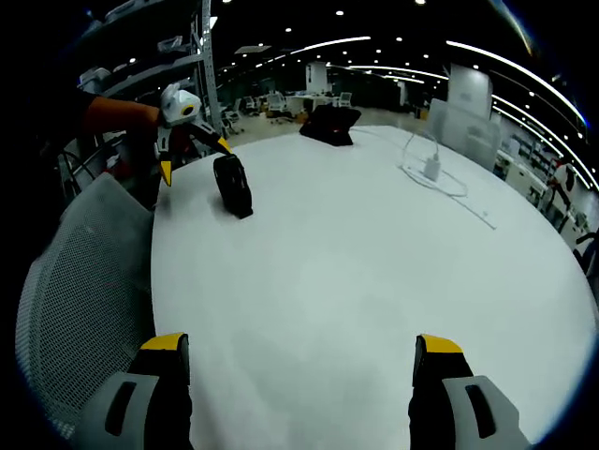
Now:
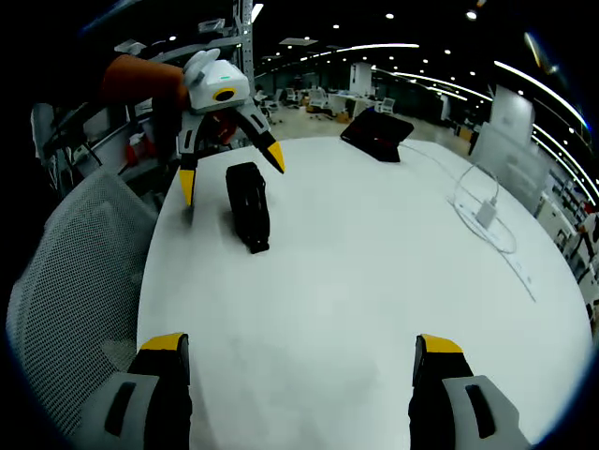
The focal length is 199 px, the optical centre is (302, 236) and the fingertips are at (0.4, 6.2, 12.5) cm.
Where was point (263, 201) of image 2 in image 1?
[244, 179]
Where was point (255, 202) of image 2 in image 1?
[239, 179]
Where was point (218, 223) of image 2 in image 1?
[209, 205]
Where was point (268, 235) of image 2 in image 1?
[251, 206]
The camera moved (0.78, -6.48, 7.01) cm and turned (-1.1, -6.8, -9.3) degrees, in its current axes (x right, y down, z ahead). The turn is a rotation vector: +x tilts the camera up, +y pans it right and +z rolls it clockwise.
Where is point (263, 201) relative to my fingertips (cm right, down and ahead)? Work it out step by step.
Same point in image 1: (244, 179)
Lens distortion: too large to triangulate
Estimated depth ≈ 24.7 cm
Right of the camera ≈ -4.9 cm
Down from the camera ≈ -4.5 cm
Offset = (right, down, depth) - fingertips = (-4.9, -4.5, 24.7) - (0.4, 6.2, 12.5) = (-5.3, -10.7, 12.2) cm
If I closed now, would that point be between the fingertips? no
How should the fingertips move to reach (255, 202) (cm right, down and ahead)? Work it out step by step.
Same point in image 1: (239, 179)
Lens distortion: too large to triangulate
Estimated depth ≈ 24.1 cm
Right of the camera ≈ -5.9 cm
Down from the camera ≈ -4.3 cm
Offset = (right, down, depth) - fingertips = (-5.9, -4.3, 24.1) - (0.4, 6.2, 12.5) = (-6.3, -10.5, 11.6) cm
If I closed now, would that point be between the fingertips? no
